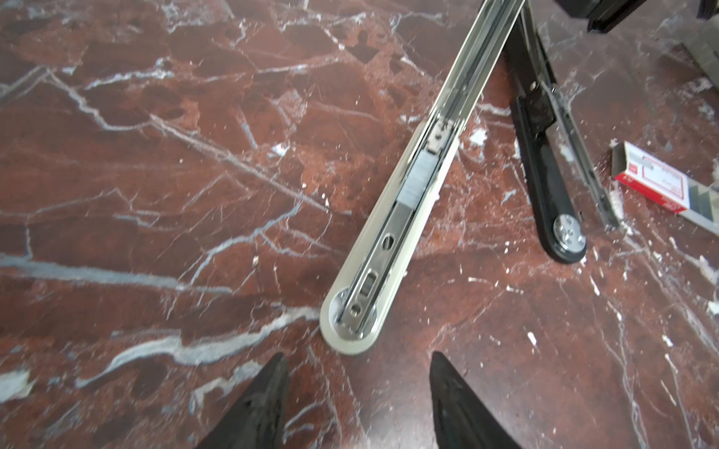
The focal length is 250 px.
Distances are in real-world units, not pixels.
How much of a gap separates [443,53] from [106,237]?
1.027 feet

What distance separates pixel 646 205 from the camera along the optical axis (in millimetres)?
239

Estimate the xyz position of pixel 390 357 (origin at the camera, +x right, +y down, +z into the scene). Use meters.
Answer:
(0.020, 0.077, 0.154)

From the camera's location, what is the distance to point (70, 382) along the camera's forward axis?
0.124 meters

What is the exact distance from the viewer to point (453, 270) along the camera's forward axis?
181 mm

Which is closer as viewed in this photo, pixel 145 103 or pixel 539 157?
pixel 145 103

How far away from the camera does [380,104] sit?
22.1cm

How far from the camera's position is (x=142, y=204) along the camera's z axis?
158 mm

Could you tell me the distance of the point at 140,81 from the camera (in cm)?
18.7

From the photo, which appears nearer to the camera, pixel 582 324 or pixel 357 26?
pixel 582 324

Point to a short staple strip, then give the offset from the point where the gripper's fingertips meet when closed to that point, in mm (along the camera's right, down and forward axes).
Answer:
(418, 179), offset (39, -78, 69)

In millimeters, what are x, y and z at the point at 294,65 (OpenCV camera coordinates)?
(-56, -128, 219)

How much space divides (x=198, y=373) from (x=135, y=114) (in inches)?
6.67

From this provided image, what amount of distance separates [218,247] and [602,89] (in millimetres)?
423

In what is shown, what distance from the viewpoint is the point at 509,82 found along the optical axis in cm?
26.4

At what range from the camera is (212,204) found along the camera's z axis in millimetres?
166

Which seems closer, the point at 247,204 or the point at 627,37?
the point at 247,204

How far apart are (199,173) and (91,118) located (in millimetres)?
81
